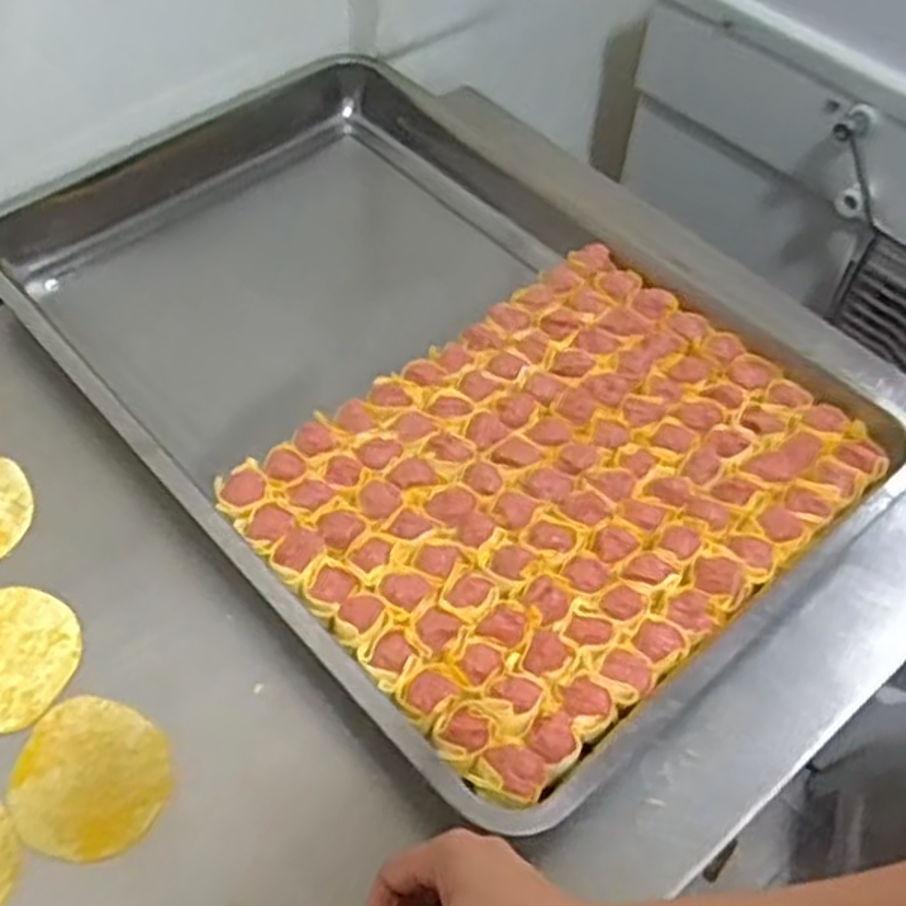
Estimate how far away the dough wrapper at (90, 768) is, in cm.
53.5
